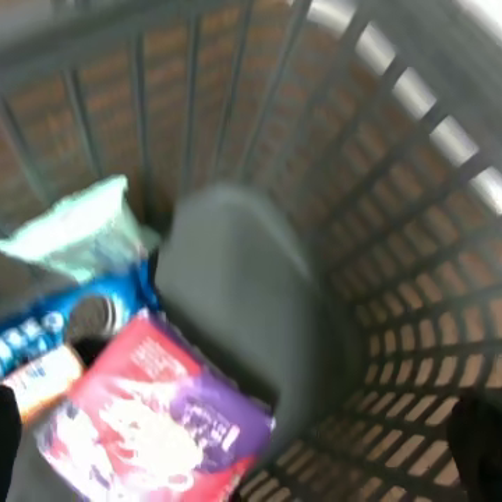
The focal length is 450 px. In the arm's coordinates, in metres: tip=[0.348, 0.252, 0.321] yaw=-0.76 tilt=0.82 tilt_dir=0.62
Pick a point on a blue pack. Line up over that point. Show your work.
Blue pack: at (87, 311)
Going straight down, the gripper lands at: (163, 412)
Offset right in the image ≈ -0.062 m
Offset up in the image ≈ 0.074 m
Image right, in the arm's axes = (cos(yaw), sin(yaw)) = (cos(-0.76), sin(-0.76)) = (0.725, -0.689)
Image up, in the arm's axes = (-sin(yaw), cos(yaw)) = (0.689, 0.725)
Move = offset right * image right + offset up * image up = -0.062 * (0.725, -0.689) + 0.074 * (0.689, 0.725) = (0.006, 0.096) m
Target = tip + move = (0.348, 0.252) + (0.006, 0.096) = (0.354, 0.348) m
Length of the move = sqrt(0.006^2 + 0.096^2) = 0.096 m
Lined up before the move (within 0.02 m)? 0.096 >= 0.02, so no
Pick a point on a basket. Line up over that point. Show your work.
Basket: at (360, 106)
Going straight down, the gripper lands at: (163, 412)
Offset right in the image ≈ 0.110 m
Offset up in the image ≈ 0.187 m
Image right, in the arm's axes = (cos(yaw), sin(yaw)) = (cos(-0.76), sin(-0.76)) = (0.725, -0.689)
Image up, in the arm's axes = (-sin(yaw), cos(yaw)) = (0.689, 0.725)
Move = offset right * image right + offset up * image up = 0.110 * (0.725, -0.689) + 0.187 * (0.689, 0.725) = (0.209, 0.060) m
Target = tip + move = (0.348, 0.252) + (0.209, 0.060) = (0.557, 0.312) m
Length of the move = sqrt(0.209^2 + 0.060^2) = 0.217 m
Lined up before the move (within 0.02 m)? 0.217 >= 0.02, so no
